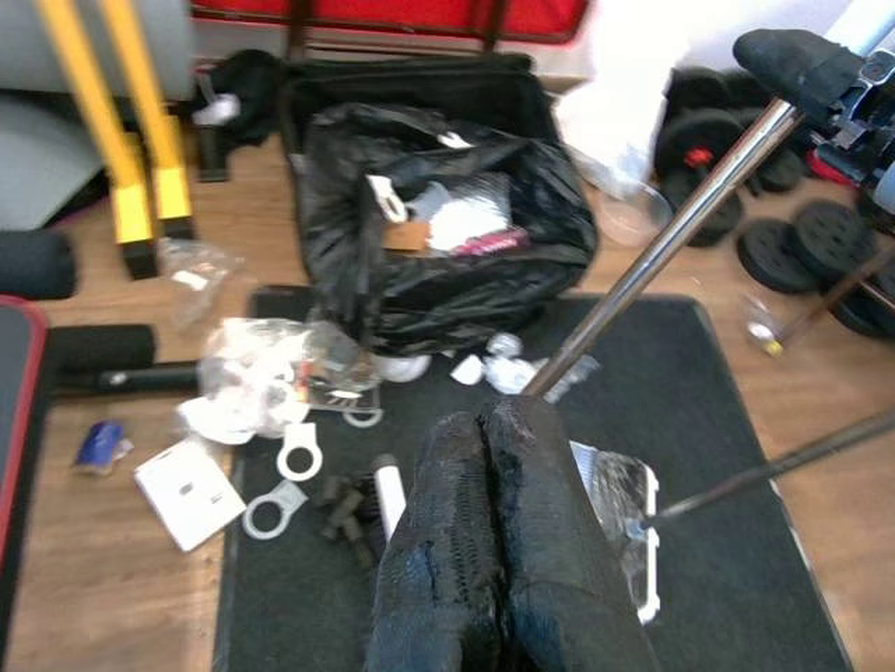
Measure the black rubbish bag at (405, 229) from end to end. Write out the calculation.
True size ≈ 48.1 cm
Opposite edges: (299, 229), (595, 229)
Apparent size = 595 - 299 = 296 px
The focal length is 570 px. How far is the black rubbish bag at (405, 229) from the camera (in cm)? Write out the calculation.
Distance = focal length · true size / apparent size = 570 · 48.1 / 296 = 92.6 cm
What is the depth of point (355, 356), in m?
0.926
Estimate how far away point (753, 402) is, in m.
1.104
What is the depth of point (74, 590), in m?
0.733
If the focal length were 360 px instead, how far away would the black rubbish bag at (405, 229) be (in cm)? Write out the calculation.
Distance = focal length · true size / apparent size = 360 · 48.1 / 296 = 58.5 cm
